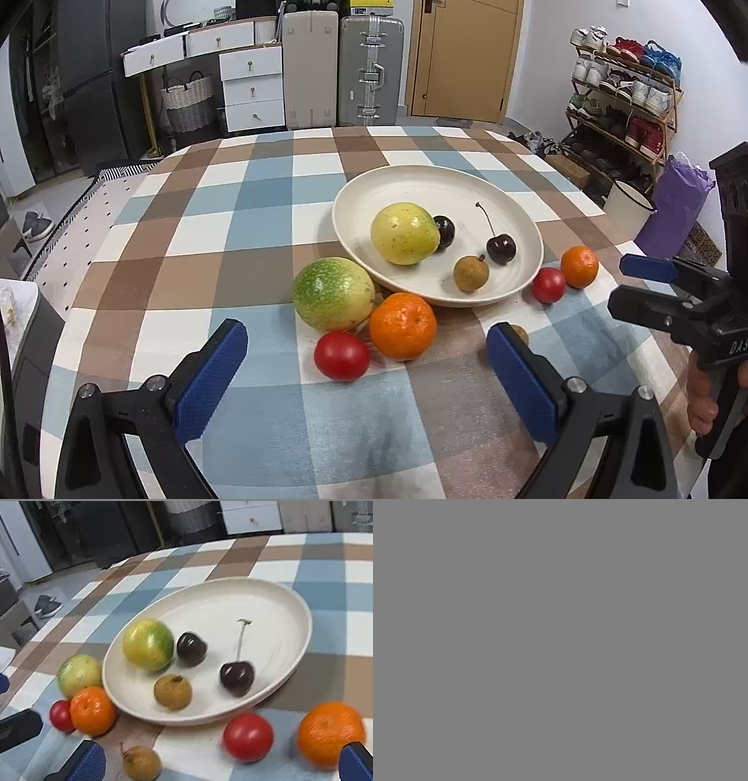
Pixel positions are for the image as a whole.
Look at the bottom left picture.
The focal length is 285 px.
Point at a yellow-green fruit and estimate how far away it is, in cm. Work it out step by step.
Location: (147, 644)
Edge pixels: (147, 618), (147, 672)
Apparent size = 672 − 618 = 54 px
Actual size ≈ 4.8 cm
Depth = focal length × actual size ÷ apparent size = 285 × 4.8 ÷ 54 = 25.3 cm
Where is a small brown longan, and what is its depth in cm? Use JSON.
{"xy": [140, 763], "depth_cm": 17.3}
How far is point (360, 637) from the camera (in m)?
0.235
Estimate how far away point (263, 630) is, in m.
0.270
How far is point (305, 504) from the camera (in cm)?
133.8
